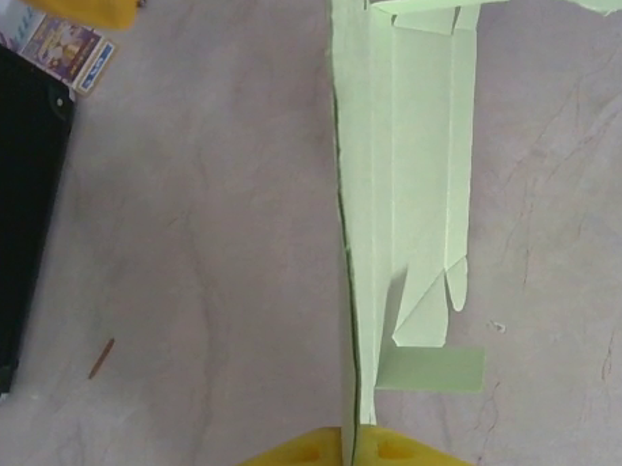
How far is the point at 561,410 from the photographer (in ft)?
1.091

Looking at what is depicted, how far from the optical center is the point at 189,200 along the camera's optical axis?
469 millimetres

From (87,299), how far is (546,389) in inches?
15.13

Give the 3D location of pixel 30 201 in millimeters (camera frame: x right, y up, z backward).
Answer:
(-246, 27, -484)

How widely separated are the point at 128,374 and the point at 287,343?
5.71 inches

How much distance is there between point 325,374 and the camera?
393mm

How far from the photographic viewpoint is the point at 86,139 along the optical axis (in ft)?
1.727

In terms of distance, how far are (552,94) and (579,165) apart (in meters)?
0.058

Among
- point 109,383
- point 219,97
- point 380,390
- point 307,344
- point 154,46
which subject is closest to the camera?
point 380,390

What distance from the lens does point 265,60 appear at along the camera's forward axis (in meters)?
0.477

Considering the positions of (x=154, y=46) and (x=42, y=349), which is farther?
(x=154, y=46)

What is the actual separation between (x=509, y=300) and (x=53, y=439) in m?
0.395

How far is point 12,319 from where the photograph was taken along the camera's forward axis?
47.3cm

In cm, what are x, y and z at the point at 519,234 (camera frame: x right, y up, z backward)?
(14.7, -0.1, -36.8)

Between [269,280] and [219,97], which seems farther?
[219,97]

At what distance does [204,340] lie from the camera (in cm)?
43.4

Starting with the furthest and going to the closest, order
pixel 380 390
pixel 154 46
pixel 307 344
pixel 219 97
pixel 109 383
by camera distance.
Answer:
1. pixel 154 46
2. pixel 219 97
3. pixel 109 383
4. pixel 307 344
5. pixel 380 390

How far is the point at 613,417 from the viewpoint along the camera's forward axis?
12.65 inches

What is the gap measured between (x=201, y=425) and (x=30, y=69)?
1.101 ft

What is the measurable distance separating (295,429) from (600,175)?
28.4 centimetres

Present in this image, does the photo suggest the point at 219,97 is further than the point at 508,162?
Yes

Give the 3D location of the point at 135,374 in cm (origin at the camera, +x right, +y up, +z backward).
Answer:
(-14.6, -11.8, -44.8)

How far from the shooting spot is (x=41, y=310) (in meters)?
0.498
